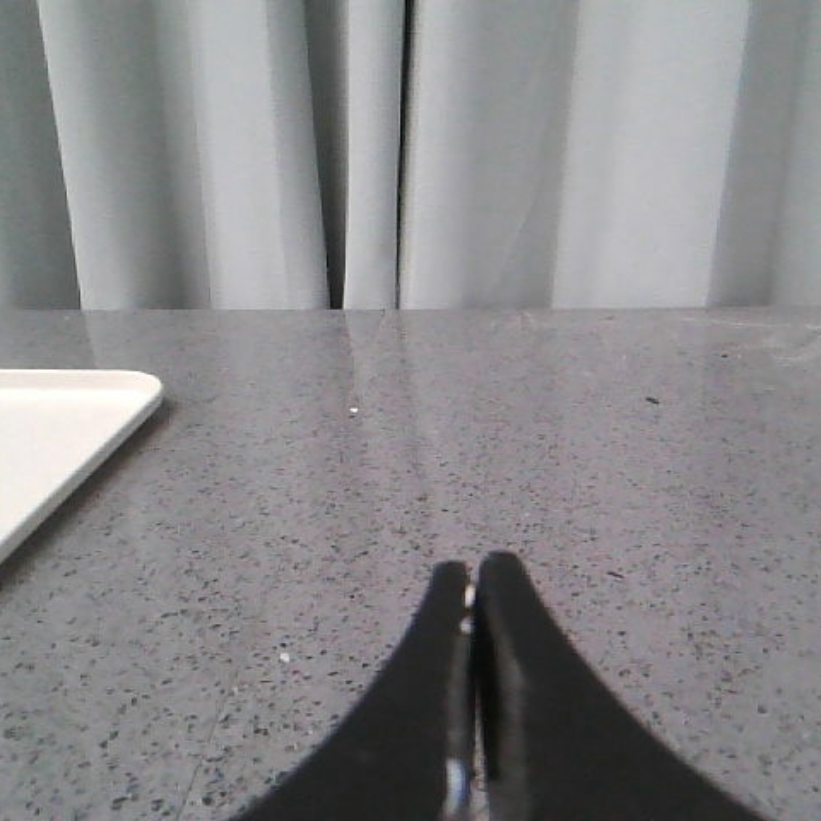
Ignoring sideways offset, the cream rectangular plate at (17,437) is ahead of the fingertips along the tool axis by 281 millimeters.
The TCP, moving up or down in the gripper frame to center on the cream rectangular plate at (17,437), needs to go 96 millimeters down.
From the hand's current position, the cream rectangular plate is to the left.
